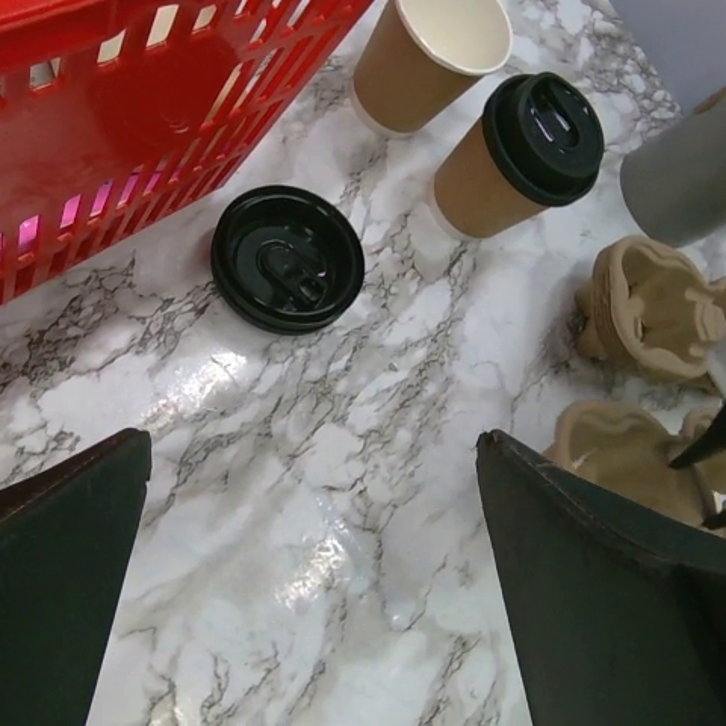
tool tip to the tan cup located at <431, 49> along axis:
29.2cm
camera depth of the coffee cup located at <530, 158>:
35.1cm
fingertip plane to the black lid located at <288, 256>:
20.4cm
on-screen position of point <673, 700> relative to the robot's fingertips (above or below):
Below
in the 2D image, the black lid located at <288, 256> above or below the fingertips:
Above
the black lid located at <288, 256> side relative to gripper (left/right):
Left
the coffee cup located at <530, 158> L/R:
Right
